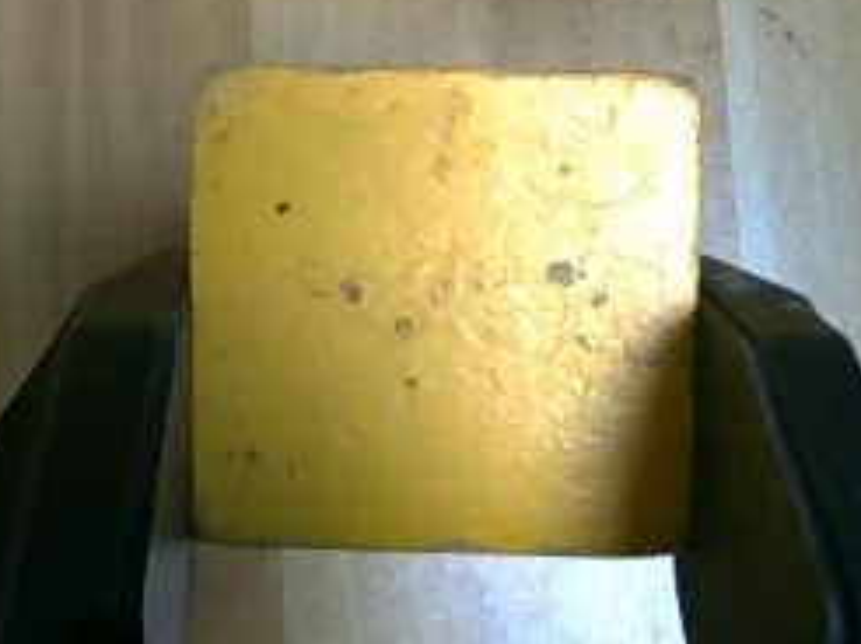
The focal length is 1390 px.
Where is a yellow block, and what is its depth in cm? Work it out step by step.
Location: (446, 260)
Edge pixels: (195, 305), (692, 315)
Span in pixels = √((692 − 195)² + (315 − 305)²) = 497 px
Real span ≈ 3.9 cm
Distance from the camera = focal length × real span / span in pixels = 1390 × 3.9 / 497 = 10.9 cm
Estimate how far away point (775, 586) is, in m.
0.09
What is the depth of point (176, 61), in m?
0.23
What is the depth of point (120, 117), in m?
0.23
